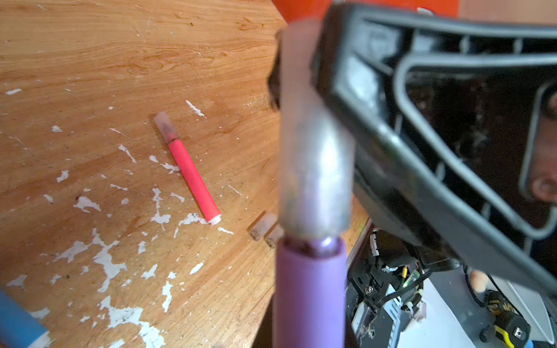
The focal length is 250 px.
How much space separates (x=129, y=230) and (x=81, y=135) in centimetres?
9.8

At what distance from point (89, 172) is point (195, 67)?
0.655 ft

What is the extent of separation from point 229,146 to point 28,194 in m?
0.192

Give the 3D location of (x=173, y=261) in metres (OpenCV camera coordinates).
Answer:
(-0.098, 0.077, 0.250)

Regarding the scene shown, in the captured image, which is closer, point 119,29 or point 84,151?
point 84,151

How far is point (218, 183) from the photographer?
0.312 m

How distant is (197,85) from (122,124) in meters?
0.117

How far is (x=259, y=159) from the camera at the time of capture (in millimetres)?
364

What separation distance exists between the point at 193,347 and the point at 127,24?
361 mm

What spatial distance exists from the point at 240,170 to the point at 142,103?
0.441ft

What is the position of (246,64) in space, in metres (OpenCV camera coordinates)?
(-0.054, -0.184, 0.442)

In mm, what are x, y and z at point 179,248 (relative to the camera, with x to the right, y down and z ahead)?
(-96, 68, 257)

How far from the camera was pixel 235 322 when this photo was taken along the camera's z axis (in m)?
0.257

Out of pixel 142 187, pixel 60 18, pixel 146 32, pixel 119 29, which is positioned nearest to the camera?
pixel 142 187

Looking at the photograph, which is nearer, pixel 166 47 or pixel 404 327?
pixel 166 47

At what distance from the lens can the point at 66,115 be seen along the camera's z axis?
0.252m

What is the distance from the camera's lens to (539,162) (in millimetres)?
57

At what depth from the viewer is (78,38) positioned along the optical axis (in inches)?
11.41

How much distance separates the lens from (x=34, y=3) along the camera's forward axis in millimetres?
279

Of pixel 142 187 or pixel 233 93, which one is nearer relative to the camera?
pixel 142 187

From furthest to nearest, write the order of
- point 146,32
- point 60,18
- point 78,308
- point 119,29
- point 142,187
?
1. point 146,32
2. point 119,29
3. point 60,18
4. point 142,187
5. point 78,308

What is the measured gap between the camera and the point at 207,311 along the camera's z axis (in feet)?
0.810

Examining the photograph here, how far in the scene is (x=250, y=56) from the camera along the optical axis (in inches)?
18.12
